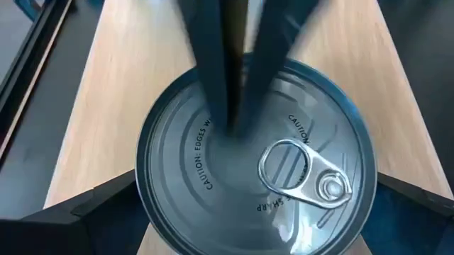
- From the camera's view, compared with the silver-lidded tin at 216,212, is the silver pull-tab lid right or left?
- Right.
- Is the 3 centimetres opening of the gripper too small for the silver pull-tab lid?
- No.
